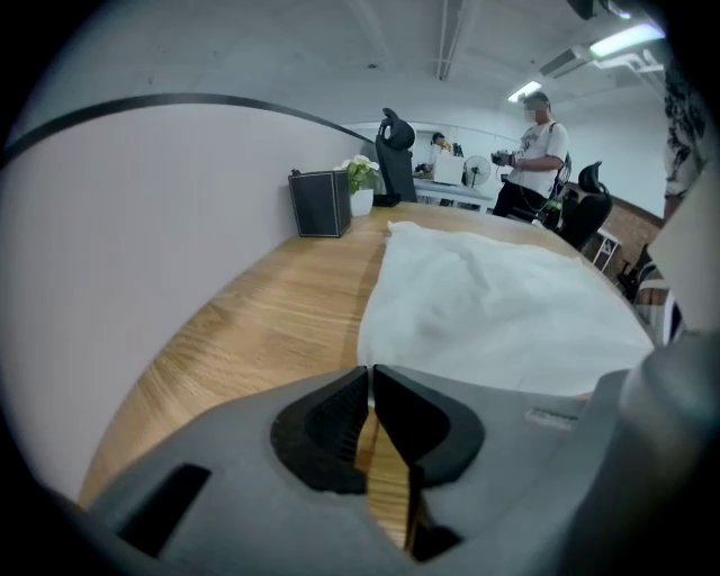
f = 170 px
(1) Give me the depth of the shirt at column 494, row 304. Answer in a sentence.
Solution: The distance between the lens and the shirt at column 494, row 304 is 0.157 m.
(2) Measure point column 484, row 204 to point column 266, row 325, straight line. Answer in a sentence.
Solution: The distance of point column 484, row 204 from point column 266, row 325 is about 1.523 m.
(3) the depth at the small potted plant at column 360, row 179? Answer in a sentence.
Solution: The distance between the camera and the small potted plant at column 360, row 179 comes out to 0.366 m.
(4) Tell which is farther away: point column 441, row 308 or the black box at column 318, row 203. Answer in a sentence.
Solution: Looking at point column 441, row 308 and the black box at column 318, row 203, the one further back is the black box at column 318, row 203.
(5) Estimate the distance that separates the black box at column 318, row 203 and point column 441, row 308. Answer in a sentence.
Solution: As the crow flies, the black box at column 318, row 203 to point column 441, row 308 is 0.261 m.
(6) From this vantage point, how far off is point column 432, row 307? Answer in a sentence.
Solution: The distance between the camera and point column 432, row 307 comes out to 0.152 m.
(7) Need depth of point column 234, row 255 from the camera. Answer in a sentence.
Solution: Point column 234, row 255 appears at a camera distance of 0.206 m.
